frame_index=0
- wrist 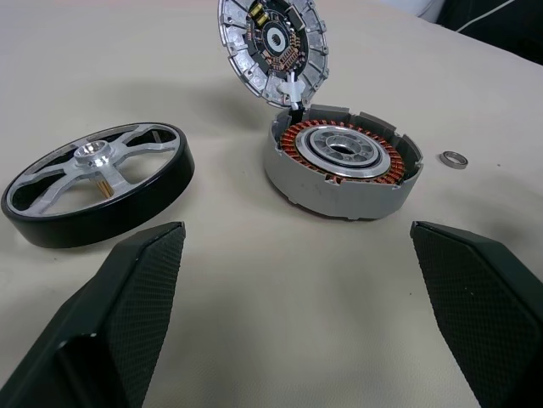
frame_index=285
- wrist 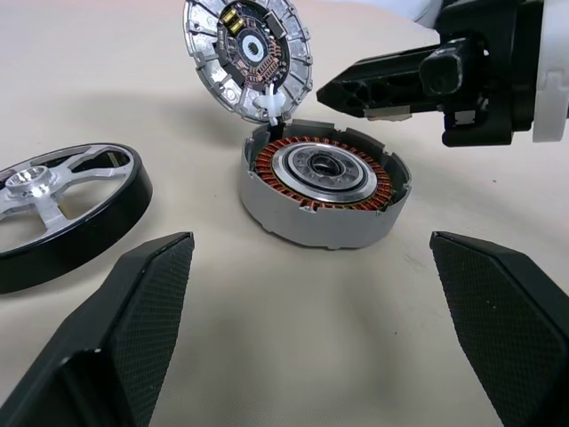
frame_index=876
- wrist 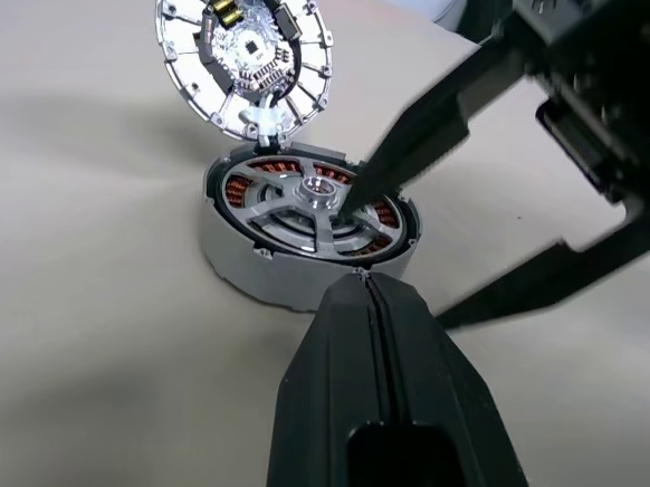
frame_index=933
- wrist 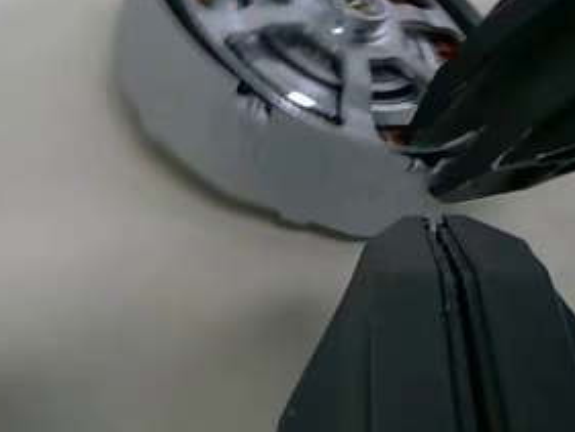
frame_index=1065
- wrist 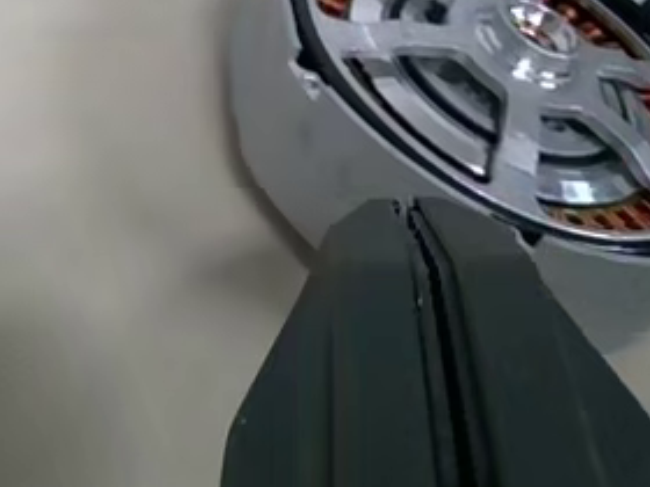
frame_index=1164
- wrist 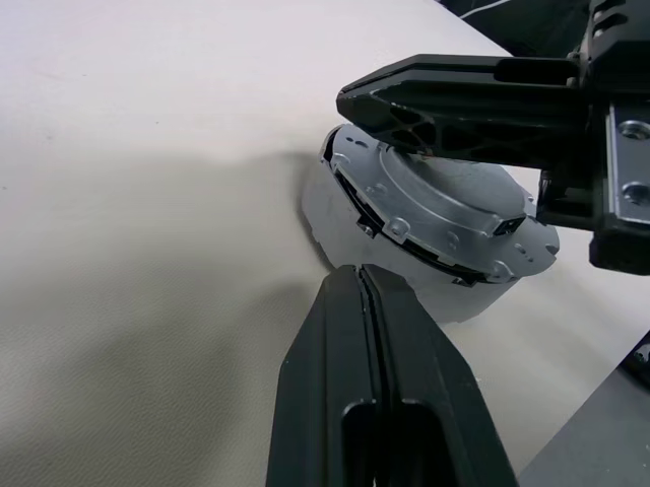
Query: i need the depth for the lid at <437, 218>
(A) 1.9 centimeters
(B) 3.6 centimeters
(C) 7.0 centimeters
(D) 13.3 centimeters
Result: (D) 13.3 centimeters
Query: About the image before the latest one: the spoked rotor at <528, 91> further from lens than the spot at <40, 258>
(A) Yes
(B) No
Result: (A) Yes
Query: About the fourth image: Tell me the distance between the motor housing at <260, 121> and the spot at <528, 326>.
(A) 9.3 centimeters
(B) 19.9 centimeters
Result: (A) 9.3 centimeters
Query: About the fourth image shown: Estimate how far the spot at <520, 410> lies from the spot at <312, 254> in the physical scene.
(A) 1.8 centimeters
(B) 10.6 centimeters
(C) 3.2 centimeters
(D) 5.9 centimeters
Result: (B) 10.6 centimeters
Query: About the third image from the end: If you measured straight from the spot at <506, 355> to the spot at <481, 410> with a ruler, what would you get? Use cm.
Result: 0.5 centimeters.
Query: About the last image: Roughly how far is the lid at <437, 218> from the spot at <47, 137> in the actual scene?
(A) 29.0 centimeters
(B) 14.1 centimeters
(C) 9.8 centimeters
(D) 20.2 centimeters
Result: (B) 14.1 centimeters
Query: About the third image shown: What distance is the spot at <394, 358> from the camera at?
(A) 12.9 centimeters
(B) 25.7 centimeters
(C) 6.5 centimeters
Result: (C) 6.5 centimeters
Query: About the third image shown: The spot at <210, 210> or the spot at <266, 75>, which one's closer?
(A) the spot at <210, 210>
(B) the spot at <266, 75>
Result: (A) the spot at <210, 210>
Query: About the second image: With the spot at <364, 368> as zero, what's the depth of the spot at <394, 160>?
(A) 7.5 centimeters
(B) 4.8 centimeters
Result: (A) 7.5 centimeters
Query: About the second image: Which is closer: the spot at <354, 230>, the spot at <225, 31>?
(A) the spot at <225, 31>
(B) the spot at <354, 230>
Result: (B) the spot at <354, 230>
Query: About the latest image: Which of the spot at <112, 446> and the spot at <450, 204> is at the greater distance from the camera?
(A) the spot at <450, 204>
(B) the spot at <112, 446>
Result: (A) the spot at <450, 204>
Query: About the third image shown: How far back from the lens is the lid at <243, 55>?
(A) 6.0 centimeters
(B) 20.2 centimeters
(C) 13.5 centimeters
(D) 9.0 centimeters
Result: (B) 20.2 centimeters
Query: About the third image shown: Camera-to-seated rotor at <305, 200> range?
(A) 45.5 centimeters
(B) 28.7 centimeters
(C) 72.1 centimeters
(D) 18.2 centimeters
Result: (D) 18.2 centimeters
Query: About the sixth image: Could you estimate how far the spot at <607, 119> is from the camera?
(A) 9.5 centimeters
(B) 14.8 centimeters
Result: (A) 9.5 centimeters
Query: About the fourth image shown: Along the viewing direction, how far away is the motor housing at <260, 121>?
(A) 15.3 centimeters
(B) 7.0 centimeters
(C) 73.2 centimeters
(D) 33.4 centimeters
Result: (A) 15.3 centimeters
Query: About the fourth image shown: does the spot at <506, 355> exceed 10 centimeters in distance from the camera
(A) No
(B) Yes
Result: (A) No
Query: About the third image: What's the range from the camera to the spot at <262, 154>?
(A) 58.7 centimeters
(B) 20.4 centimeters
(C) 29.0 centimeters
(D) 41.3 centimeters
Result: (B) 20.4 centimeters
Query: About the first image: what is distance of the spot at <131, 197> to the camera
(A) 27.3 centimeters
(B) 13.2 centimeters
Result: (B) 13.2 centimeters
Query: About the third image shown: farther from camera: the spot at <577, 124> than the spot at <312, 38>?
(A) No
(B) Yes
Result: (A) No
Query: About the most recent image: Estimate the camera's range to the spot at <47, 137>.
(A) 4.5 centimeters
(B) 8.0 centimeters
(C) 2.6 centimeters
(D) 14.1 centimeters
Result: (D) 14.1 centimeters
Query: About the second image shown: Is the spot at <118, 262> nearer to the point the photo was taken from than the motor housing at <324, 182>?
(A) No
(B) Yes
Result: (B) Yes
